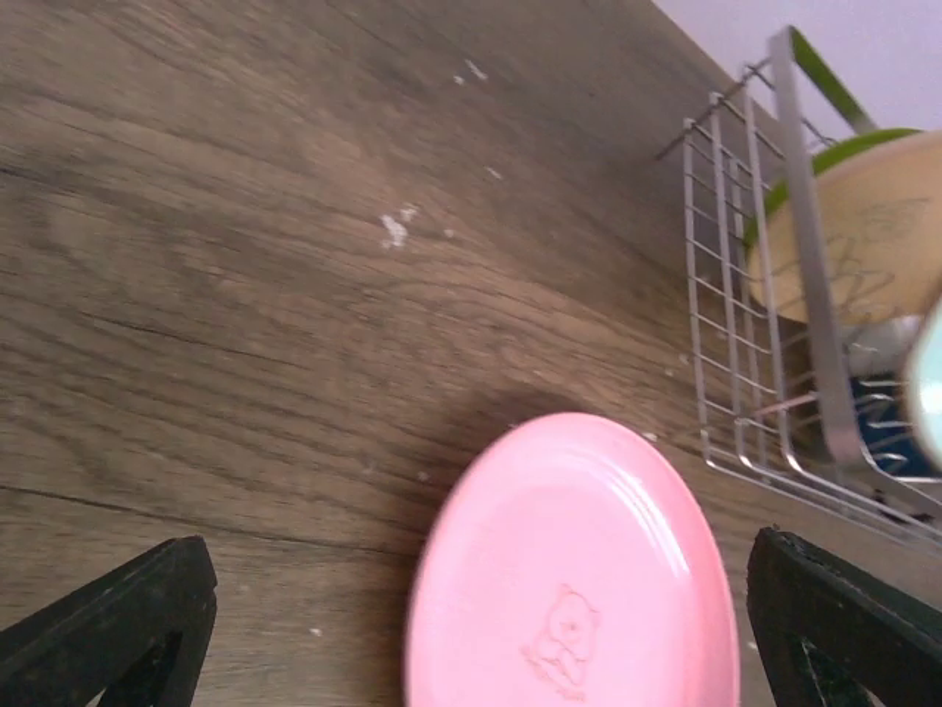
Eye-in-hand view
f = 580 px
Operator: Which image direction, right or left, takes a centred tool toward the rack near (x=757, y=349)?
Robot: right
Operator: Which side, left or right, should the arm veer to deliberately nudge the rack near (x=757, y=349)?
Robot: right
